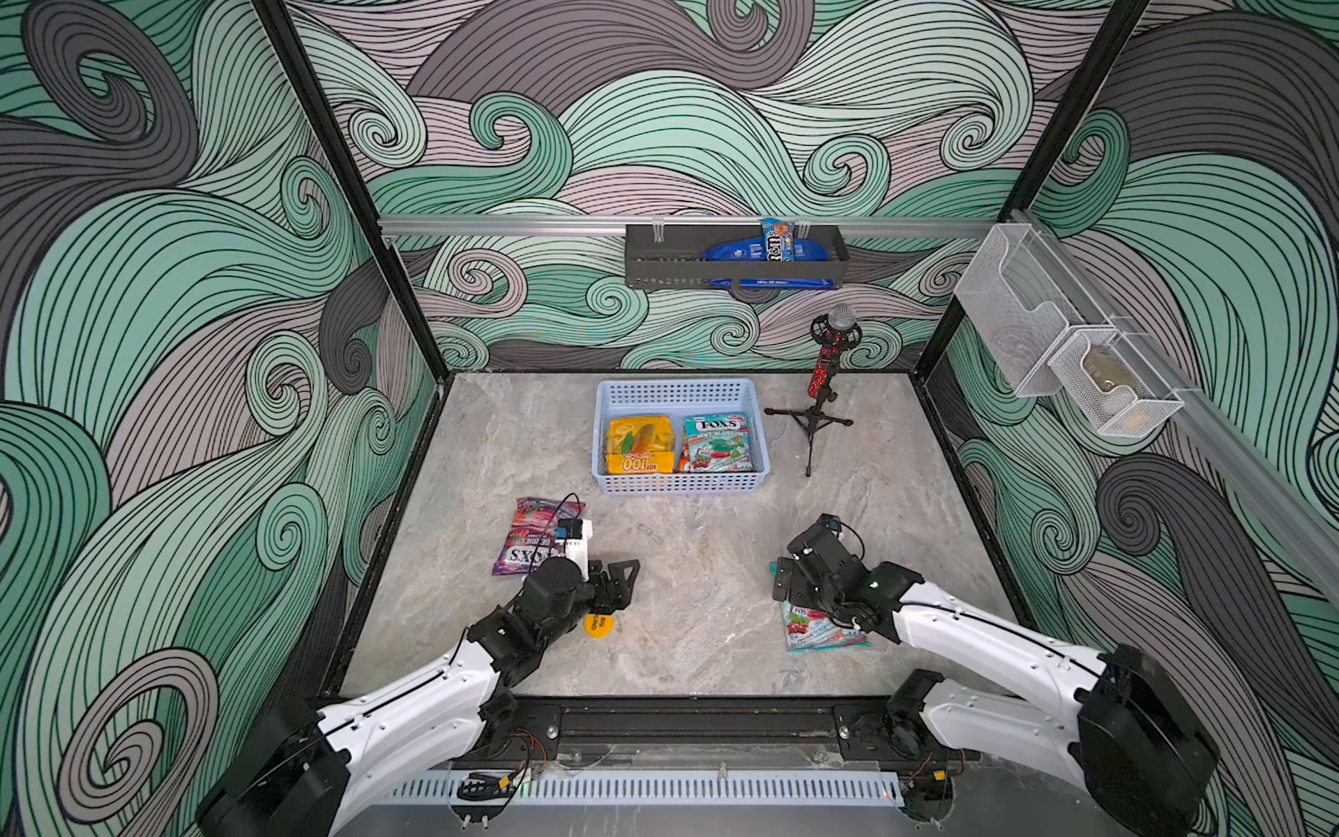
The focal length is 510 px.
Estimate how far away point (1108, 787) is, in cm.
42.7
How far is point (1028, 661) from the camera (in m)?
0.469
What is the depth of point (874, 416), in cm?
114.9
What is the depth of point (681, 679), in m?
0.801
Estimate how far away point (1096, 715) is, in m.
0.408
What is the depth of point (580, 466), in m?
1.062
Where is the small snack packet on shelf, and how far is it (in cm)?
(779, 233), 92.9 cm
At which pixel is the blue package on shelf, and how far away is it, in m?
(734, 250), 0.950 m
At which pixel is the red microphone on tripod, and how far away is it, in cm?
(839, 328), 96.1 cm
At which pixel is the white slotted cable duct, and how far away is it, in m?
(875, 789), 0.707 m
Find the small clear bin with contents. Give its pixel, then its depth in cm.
(1114, 390), 65.2 cm
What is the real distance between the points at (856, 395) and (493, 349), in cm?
87.5
